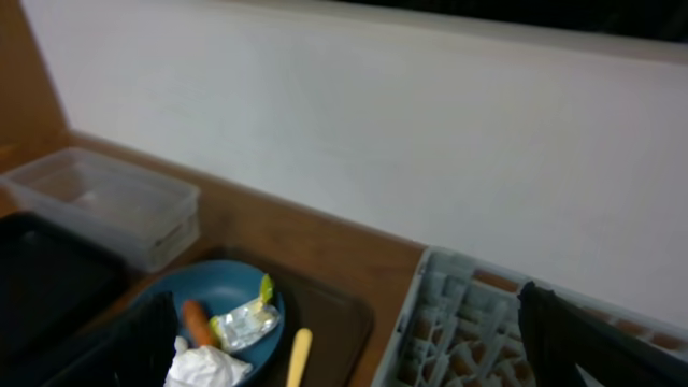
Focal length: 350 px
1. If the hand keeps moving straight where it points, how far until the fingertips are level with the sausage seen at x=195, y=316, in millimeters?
About 274mm along the axis.
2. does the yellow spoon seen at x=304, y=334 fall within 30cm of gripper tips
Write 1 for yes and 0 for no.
0
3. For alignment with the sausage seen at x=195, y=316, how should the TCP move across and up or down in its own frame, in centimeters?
The gripper should go 19.3cm to the left and 26.8cm down.
